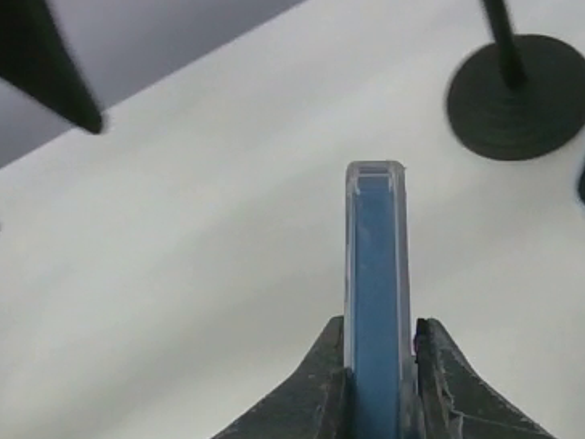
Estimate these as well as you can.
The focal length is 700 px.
Q: Point (113, 192) or point (278, 433), which one's closer?
A: point (278, 433)
Q: Point (122, 348) and point (98, 266): distance? A rough figure will do.
A: approx. 8 cm
Q: I need to know: is point (312, 270) over 24 cm from the camera? Answer yes or no.
A: yes
Q: Based on this photo, what's the distance between point (312, 270) and point (278, 433)? A rough figure will do.
A: approx. 42 cm
Q: What distance is point (81, 344) from the camera at? A rough figure will do.
A: approx. 55 cm
Q: What distance separates point (113, 192) from point (468, 97)? A rough figure will do.
A: approx. 31 cm
